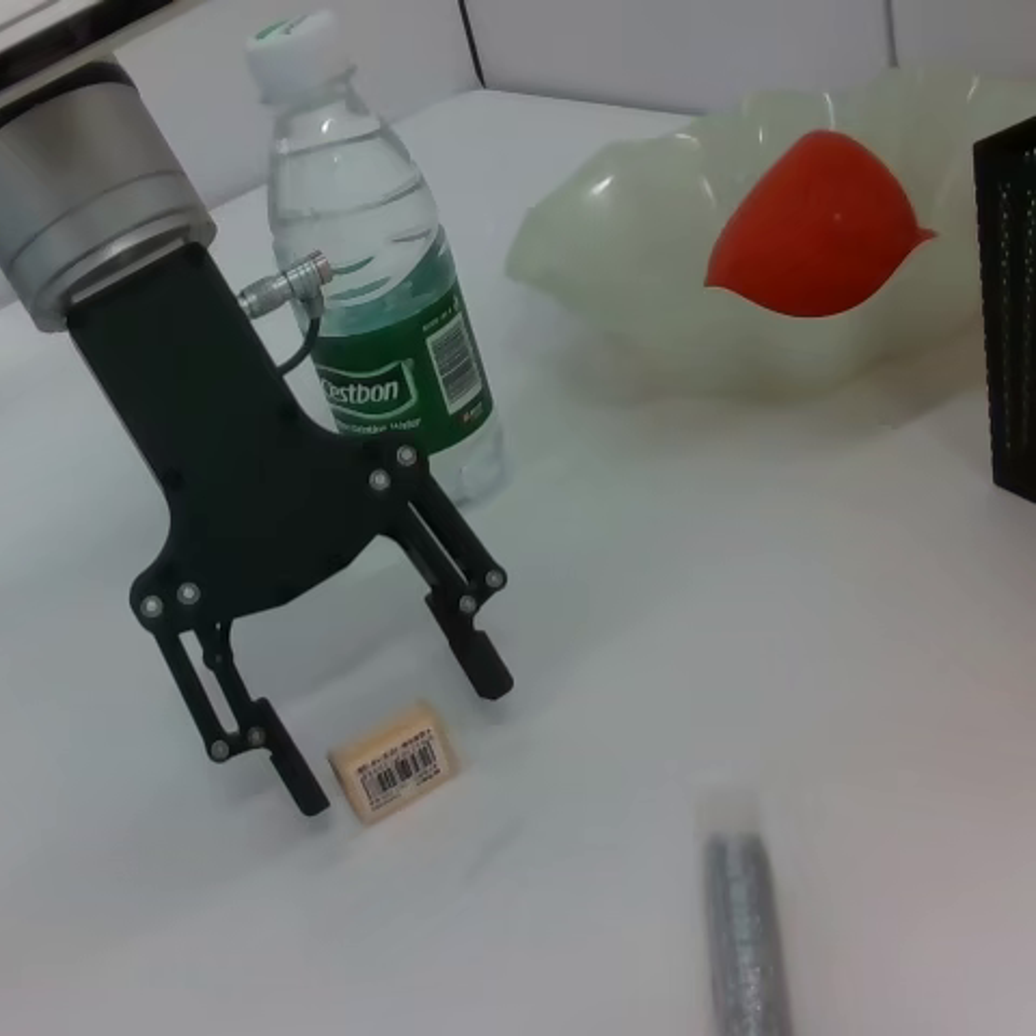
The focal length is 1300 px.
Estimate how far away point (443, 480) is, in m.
0.481
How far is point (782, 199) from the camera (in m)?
0.480
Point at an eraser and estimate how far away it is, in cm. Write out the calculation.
Position in the image: (389, 756)
Edge pixels: (344, 792), (446, 735)
Apparent size = √((446 - 344)² + (792 - 735)²) = 117 px
Actual size ≈ 3.2 cm
Distance from the camera = focal length · actual size / apparent size = 1300 · 3.2 / 117 = 35.6 cm
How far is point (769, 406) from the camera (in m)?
0.486
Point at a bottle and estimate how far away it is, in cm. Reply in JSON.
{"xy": [370, 279], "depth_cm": 44.3}
